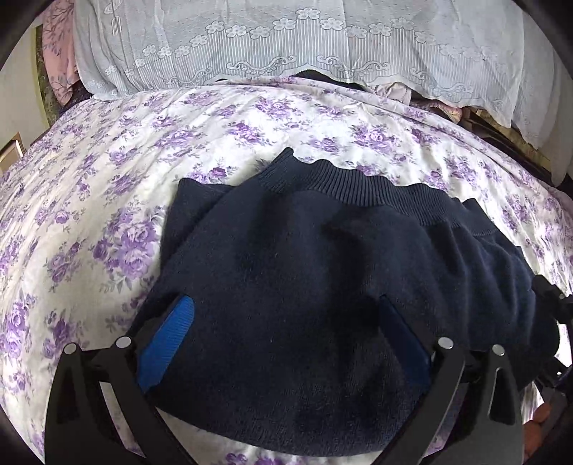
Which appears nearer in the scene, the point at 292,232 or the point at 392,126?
the point at 292,232

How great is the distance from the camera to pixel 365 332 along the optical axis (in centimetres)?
10.4

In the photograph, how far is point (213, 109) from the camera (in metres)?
0.29

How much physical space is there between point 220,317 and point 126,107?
57.1 cm

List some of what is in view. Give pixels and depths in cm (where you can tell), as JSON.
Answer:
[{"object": "dark navy knit sweater", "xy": [322, 268], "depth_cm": 13.2}, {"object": "floral bedspread", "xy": [107, 179], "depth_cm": 18.9}, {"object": "white lace-covered pillow", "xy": [287, 43]}]

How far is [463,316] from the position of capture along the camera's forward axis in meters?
0.10

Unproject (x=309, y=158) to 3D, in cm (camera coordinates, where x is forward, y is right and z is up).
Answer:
(24.1, 3.0, 8.8)

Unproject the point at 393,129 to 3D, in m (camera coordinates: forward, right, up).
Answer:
(0.289, 0.173, 0.168)

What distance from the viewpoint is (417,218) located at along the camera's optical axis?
0.17 m

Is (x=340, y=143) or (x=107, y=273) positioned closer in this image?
(x=107, y=273)

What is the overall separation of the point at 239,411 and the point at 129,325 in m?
0.08

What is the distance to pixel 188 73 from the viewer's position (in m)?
0.45

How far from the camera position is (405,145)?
10.97 inches

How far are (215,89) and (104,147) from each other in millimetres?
239

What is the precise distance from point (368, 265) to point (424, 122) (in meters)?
0.36

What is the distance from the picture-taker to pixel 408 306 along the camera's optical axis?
4.42 inches

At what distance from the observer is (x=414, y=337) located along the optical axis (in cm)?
6.9
